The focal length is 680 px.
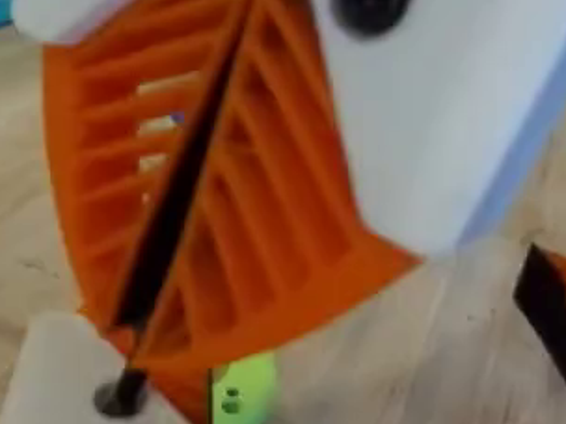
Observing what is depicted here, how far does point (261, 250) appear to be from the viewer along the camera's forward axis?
128 millimetres

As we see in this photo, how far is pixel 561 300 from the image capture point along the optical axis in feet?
0.671

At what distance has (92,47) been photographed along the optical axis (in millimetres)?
138

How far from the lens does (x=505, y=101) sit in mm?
99

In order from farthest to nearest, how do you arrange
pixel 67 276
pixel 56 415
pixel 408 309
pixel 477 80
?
pixel 408 309 → pixel 67 276 → pixel 56 415 → pixel 477 80

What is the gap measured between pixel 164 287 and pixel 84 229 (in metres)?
0.023

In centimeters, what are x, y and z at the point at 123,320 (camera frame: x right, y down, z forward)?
(-3.6, 2.4, 14.8)

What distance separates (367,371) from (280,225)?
295 millimetres

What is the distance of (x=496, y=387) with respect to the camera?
0.413 meters

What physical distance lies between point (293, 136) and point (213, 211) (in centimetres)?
2.2

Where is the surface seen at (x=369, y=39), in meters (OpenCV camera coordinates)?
(0.013, -0.026, 0.106)

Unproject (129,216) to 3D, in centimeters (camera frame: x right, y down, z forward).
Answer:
(-3.4, 0.1, 14.5)

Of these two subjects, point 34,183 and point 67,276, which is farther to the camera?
point 34,183

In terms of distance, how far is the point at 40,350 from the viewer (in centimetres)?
13.4

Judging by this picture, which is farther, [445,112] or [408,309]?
[408,309]

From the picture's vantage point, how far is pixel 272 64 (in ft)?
0.396

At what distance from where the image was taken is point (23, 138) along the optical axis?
0.549 metres

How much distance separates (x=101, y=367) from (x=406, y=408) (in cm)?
28.4

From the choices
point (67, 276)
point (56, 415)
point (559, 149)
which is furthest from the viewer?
point (559, 149)

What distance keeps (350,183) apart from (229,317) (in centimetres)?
4.0

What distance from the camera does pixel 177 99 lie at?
13.5cm

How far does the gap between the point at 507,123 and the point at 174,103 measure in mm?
65

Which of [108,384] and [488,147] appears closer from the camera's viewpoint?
[488,147]
